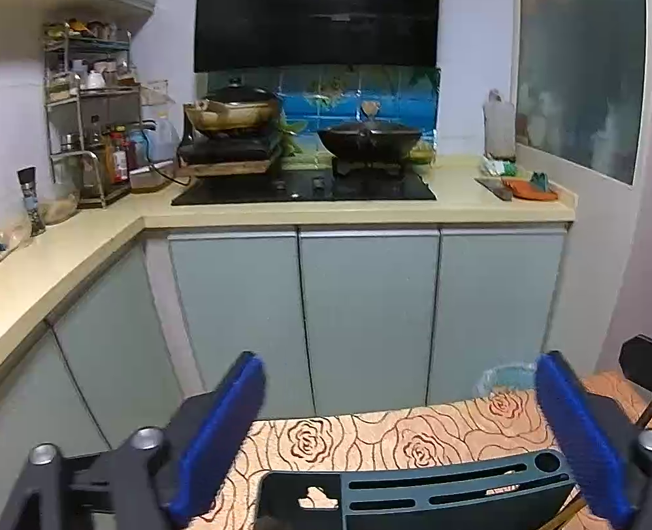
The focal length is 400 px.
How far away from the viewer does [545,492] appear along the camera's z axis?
20.6 cm

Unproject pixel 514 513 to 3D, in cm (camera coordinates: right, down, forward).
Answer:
(12.1, 17.4, 21.6)

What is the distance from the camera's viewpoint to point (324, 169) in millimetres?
1350

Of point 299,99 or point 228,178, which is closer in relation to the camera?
point 228,178

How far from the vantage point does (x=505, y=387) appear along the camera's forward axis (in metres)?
1.13

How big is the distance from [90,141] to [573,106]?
1.49 m

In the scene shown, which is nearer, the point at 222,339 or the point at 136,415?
the point at 136,415

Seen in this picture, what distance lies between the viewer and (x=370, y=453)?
17.45 inches

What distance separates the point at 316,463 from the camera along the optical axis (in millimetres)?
434

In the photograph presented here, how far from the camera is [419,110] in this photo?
1.40 metres

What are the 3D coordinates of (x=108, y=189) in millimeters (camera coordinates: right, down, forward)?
(-703, -227, 1134)

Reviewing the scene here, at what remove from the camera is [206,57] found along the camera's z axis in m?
1.23

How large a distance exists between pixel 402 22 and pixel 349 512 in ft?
4.51

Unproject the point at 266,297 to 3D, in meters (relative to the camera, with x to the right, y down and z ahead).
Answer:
(-0.164, 0.087, 1.101)

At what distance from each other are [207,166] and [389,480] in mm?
1020

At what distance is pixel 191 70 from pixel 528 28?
4.162 feet

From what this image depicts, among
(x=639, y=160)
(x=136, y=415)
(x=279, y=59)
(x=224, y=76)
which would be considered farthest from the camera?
(x=224, y=76)

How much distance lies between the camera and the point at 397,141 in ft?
3.62

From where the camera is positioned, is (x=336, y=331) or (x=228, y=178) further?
(x=228, y=178)

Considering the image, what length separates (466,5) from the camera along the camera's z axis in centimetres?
121.4

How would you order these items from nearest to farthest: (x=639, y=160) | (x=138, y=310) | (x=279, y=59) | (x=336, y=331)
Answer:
(x=639, y=160), (x=138, y=310), (x=336, y=331), (x=279, y=59)

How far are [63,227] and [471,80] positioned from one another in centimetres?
146.3

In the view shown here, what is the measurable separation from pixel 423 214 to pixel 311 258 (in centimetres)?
30.8
